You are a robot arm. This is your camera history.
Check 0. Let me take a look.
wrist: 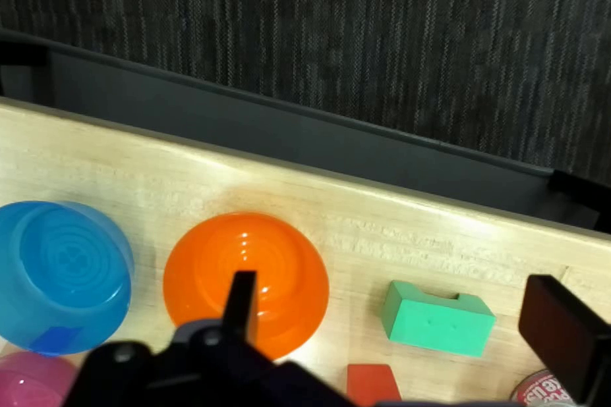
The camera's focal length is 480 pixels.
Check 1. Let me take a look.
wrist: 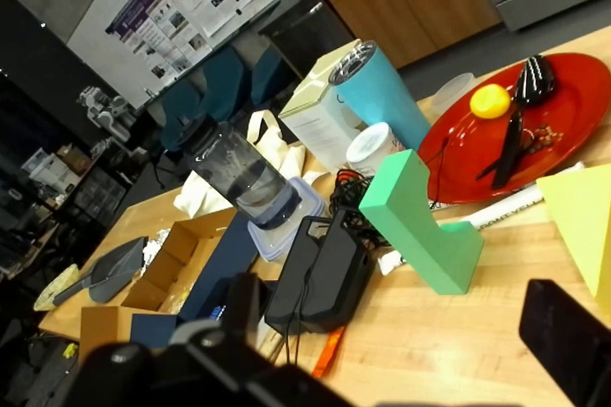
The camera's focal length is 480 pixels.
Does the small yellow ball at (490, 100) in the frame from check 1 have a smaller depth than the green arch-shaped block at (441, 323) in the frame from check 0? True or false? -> false
